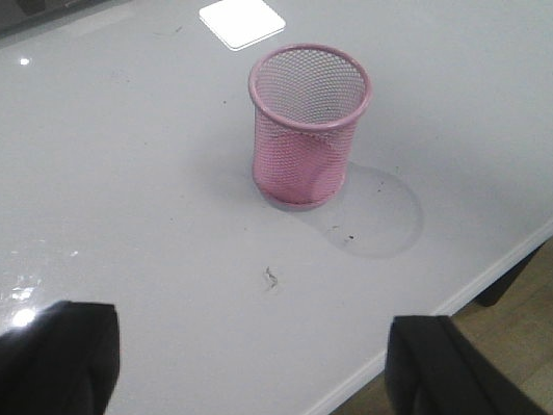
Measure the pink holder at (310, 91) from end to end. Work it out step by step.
True size ~ 12.8 cm
Opposite edges: (309, 44), (309, 207)
Apparent size = 207 - 44 = 163 px
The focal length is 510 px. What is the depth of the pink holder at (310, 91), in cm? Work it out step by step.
Depth = focal length * true size / apparent size = 510 * 12.8 / 163 = 40.0 cm
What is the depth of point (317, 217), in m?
0.42
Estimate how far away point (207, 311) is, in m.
0.38
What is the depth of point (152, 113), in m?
0.48
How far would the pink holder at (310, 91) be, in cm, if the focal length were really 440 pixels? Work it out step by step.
Depth = focal length * true size / apparent size = 440 * 12.8 / 163 = 34.6 cm
